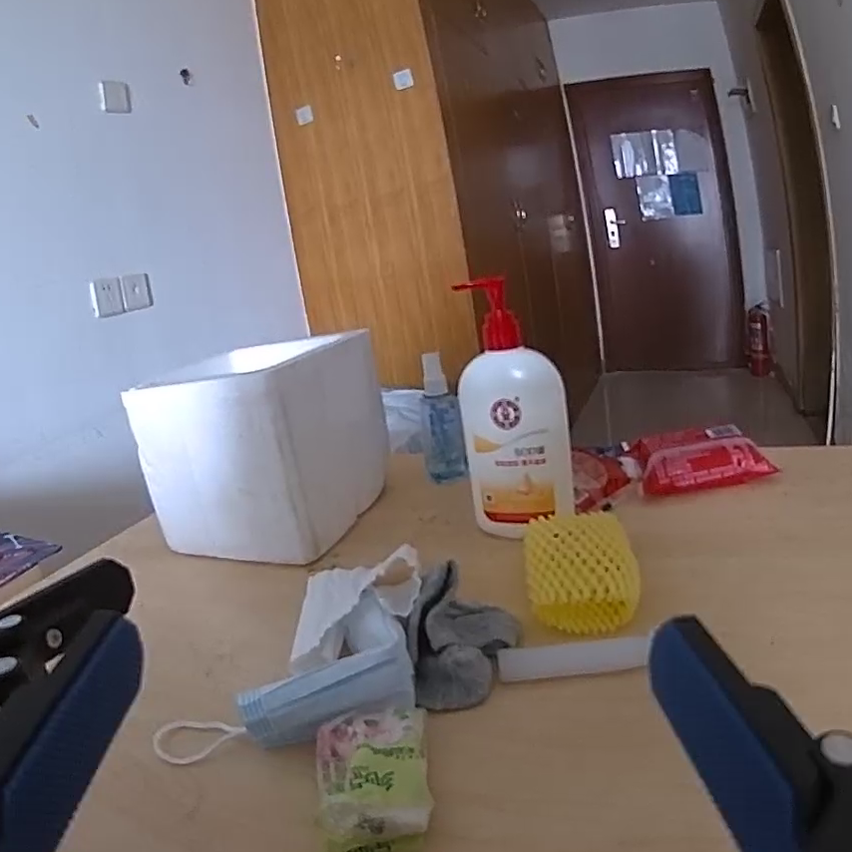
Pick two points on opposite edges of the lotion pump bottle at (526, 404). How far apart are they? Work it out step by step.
Actual span ≈ 7.8 cm
Opposite edges: (461, 414), (565, 399)
Span in pixels = √((565 − 461)² + (414 − 399)²) = 105 px
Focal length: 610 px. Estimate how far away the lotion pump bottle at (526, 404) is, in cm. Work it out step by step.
Distance from the camera = focal length × actual span / span in pixels = 610 × 7.8 / 105 = 45.3 cm
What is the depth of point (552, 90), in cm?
323.2
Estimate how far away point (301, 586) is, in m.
0.454
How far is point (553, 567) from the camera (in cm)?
35.8
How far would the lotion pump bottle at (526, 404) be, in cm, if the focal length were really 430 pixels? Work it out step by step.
Distance from the camera = focal length × actual span / span in pixels = 430 × 7.8 / 105 = 31.9 cm
